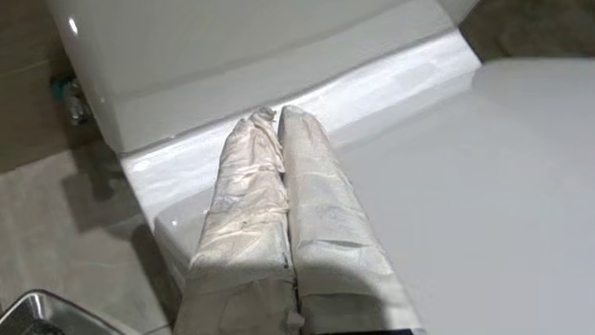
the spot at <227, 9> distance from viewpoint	36 cm
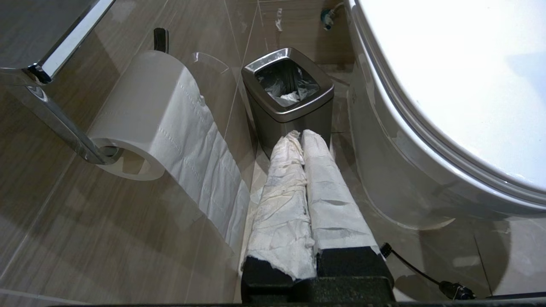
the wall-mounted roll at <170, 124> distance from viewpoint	24 cm
